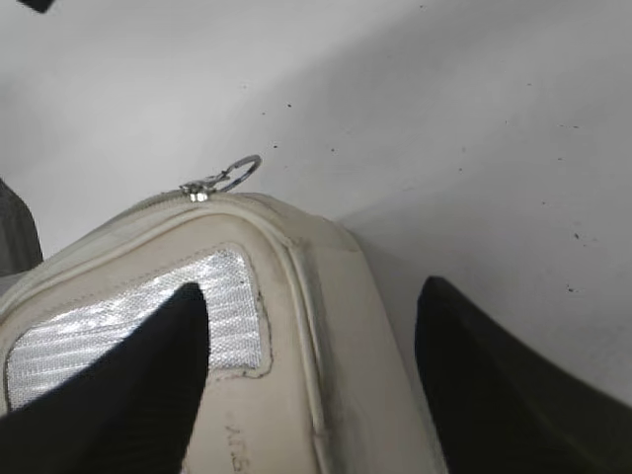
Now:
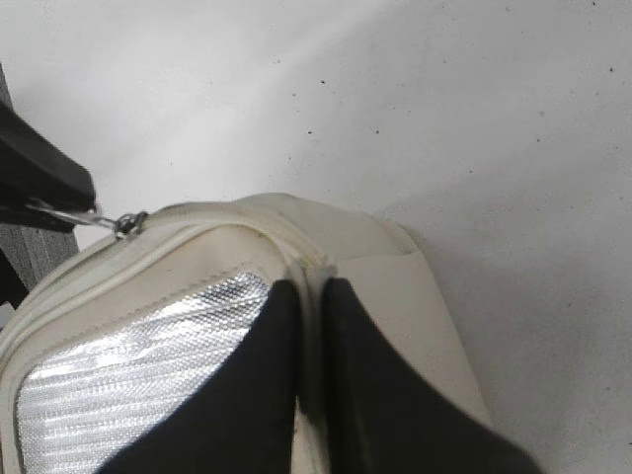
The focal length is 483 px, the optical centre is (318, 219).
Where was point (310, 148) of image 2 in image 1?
[274, 160]
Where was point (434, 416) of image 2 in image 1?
on the gripper
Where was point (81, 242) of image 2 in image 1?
[38, 231]
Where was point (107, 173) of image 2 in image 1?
[74, 167]
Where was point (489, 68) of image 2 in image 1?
[425, 109]
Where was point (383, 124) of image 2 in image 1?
[338, 145]
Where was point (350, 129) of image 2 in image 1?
[310, 147]
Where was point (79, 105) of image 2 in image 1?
[50, 101]
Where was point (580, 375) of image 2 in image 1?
hidden
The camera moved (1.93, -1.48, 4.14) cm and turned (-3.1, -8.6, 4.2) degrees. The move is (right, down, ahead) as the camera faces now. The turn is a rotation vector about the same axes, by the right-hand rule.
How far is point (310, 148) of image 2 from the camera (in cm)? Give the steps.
Same point in image 1: (274, 160)
Lens distortion: small
With the camera's turn undone = (274, 160) rotated by (3.1, 8.6, -4.2) degrees = (341, 134)
Shift in x = 341 − 310 = 31 px
Pixels from centre = 341 − 318 = 23 px
Depth = (focal length × move right − pixels from centre × move ahead) ÷ shift = (483 × 1.93 − 23 × 4.14) ÷ 31 = (932.19 − 95.22) ÷ 31 = 836.97 ÷ 31 = 27.0 cm
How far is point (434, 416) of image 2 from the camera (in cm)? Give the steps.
Same point in image 1: it moves with the camera, so can't triangulate
Depth by eye ≈ 6.6 cm
